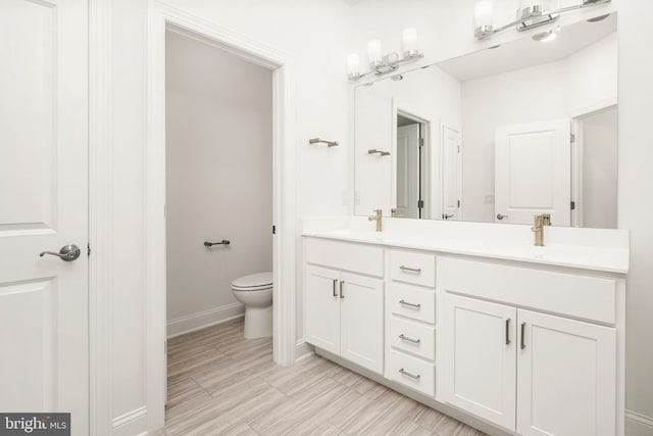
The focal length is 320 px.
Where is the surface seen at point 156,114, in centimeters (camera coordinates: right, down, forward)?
(-83, -50, 155)

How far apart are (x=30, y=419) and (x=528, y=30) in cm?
296

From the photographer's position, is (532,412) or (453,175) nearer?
(532,412)

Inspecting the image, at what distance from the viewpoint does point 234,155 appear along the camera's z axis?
306cm

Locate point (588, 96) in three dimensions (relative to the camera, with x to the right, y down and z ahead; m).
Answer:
(1.34, -0.62, 1.62)

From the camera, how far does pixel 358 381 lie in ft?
6.54

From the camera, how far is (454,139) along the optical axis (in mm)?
2104

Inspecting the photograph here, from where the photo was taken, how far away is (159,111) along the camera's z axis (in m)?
1.56

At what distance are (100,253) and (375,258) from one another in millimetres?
1362

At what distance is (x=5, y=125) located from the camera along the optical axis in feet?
3.90

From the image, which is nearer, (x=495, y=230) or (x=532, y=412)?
(x=532, y=412)

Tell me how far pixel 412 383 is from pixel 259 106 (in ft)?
9.24

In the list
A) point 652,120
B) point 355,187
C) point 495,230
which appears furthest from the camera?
point 355,187

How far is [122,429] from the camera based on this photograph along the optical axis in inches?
57.0

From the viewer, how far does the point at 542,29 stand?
1.71 m

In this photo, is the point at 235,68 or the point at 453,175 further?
the point at 235,68

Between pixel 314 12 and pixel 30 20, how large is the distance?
1.72 metres

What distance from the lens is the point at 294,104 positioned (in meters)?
2.18

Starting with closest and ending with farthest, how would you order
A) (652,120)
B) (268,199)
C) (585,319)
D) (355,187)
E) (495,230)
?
(585,319)
(652,120)
(495,230)
(355,187)
(268,199)

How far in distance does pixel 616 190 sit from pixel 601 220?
153 mm

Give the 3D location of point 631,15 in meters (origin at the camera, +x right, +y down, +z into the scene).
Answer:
(1.40, -0.93, 1.46)

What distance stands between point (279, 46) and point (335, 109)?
0.62 metres

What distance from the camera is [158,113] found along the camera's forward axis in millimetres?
1557
